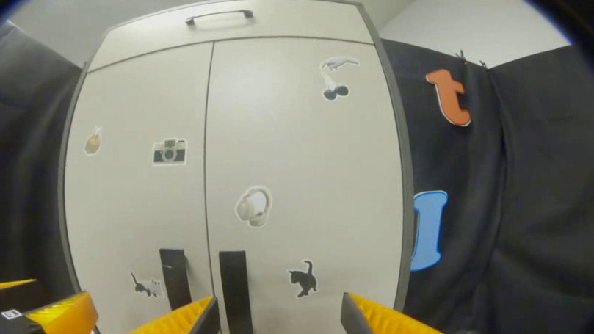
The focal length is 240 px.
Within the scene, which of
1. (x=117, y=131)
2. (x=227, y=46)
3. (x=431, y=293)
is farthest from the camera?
(x=431, y=293)

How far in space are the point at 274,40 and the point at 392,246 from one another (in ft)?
1.265

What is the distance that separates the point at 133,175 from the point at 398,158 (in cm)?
36.0

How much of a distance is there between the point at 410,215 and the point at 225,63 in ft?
1.170

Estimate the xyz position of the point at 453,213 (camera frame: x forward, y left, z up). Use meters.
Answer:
(0.692, -0.565, -0.160)

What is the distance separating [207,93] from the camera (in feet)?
0.975

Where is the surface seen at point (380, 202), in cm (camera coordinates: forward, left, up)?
(28.7, -10.9, -5.0)

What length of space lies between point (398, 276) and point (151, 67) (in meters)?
0.517

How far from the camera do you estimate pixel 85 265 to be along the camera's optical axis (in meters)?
0.225

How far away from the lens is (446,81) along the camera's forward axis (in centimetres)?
73.2

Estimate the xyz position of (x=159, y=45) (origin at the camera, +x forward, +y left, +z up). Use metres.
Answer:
(0.306, 0.226, 0.255)

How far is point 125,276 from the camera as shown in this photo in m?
0.233

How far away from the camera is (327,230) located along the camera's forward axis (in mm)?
276

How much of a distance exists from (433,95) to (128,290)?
103.2 centimetres

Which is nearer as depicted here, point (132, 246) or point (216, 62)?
point (132, 246)

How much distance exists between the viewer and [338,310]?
257 mm

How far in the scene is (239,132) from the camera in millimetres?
288

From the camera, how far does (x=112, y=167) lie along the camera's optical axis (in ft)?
0.855

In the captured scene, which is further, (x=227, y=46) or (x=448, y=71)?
(x=448, y=71)

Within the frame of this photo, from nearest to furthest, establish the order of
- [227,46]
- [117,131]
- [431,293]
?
1. [117,131]
2. [227,46]
3. [431,293]

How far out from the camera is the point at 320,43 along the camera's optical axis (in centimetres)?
33.0

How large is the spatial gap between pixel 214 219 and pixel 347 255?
17.6 cm

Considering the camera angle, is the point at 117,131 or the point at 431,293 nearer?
the point at 117,131
